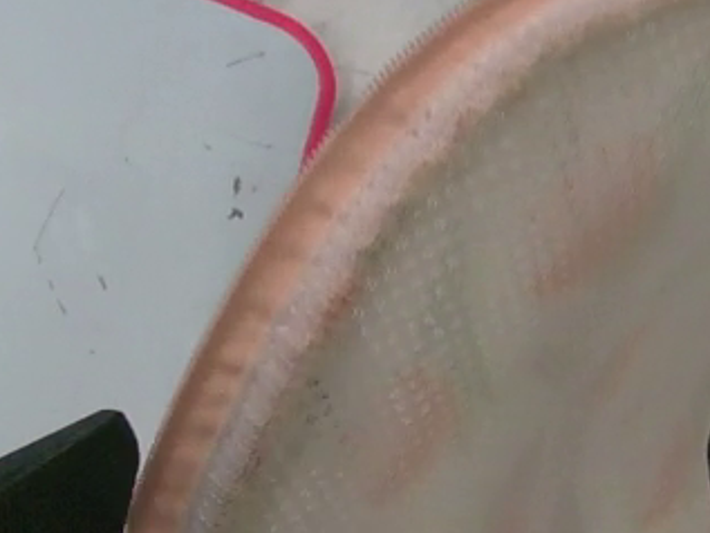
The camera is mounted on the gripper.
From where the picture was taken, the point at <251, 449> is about 131 mm away.
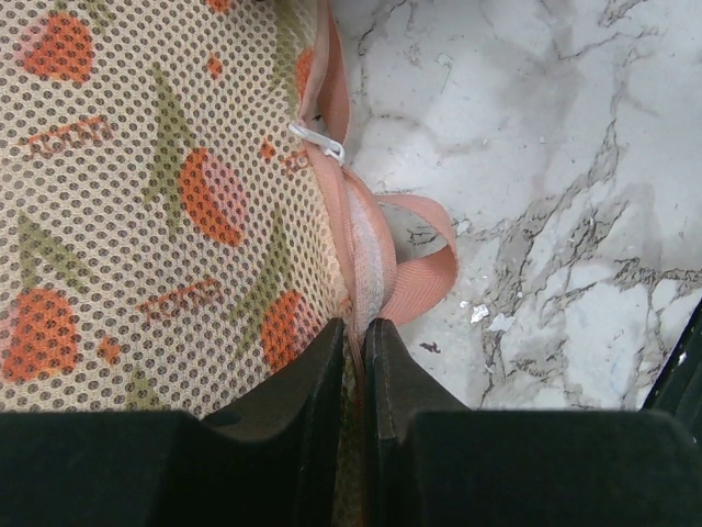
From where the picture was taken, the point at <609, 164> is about 218 mm away.
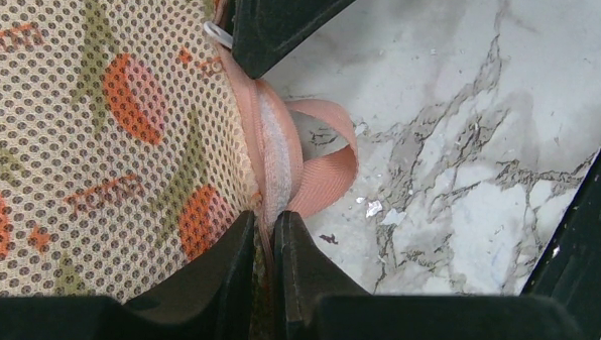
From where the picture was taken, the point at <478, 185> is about 219 mm away.
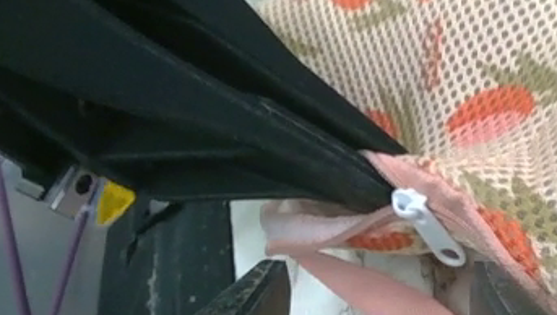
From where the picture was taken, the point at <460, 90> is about 192 mm away.
